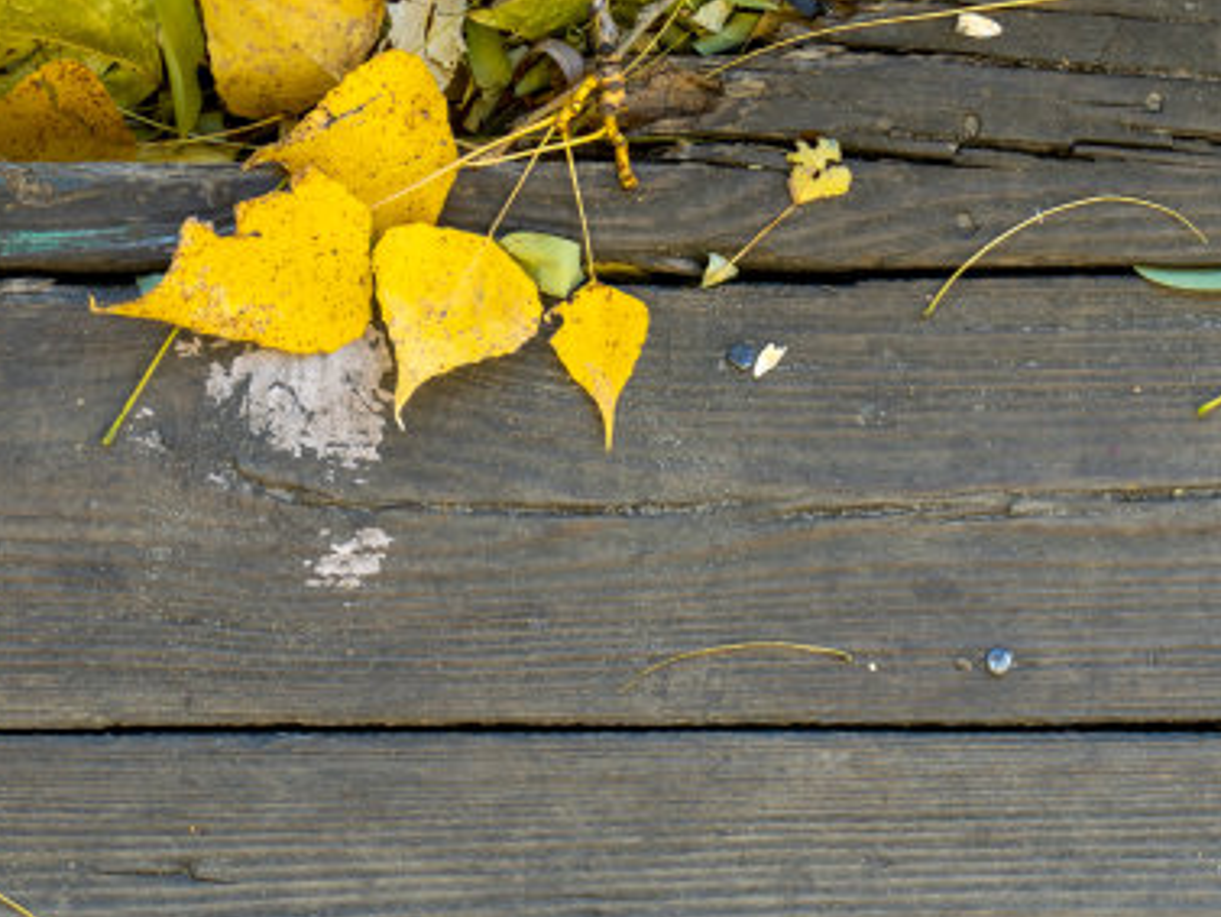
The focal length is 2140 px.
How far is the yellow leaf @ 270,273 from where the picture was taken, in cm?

61.3

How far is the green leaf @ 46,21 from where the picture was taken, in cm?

65.8

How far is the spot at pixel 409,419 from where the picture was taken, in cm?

63.8

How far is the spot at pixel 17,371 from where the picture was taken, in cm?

63.9

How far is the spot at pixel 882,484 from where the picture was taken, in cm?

64.0

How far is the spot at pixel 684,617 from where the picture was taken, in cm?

63.9

